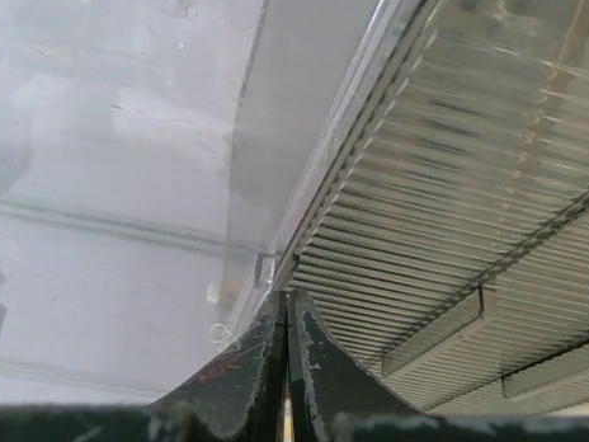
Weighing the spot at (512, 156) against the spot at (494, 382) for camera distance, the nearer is the spot at (512, 156).
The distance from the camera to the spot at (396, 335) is 181 mm.
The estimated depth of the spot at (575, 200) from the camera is 109 mm.
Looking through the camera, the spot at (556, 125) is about 92 mm away.
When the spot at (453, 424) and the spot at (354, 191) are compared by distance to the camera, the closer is the spot at (453, 424).
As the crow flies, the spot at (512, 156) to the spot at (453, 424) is 77 mm.
